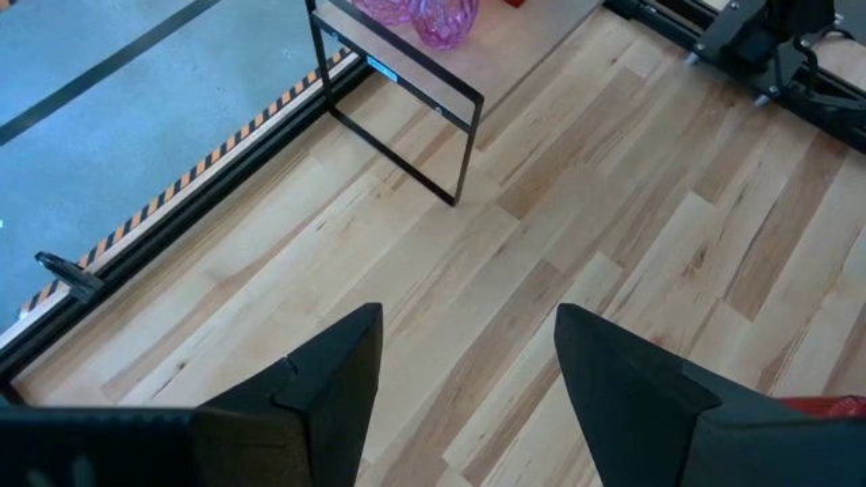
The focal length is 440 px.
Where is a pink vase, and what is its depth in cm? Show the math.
Location: (443, 20)
Endpoints: (413, 25), (471, 25)
Size in the image = 471 − 413 = 58 px
Real size ≈ 5.2 cm
Distance from the camera = focal length × real size ÷ size in the image = 440 × 5.2 ÷ 58 = 39.4 cm
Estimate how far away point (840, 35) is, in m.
0.64
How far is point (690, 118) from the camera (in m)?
0.58
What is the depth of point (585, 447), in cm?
42.4
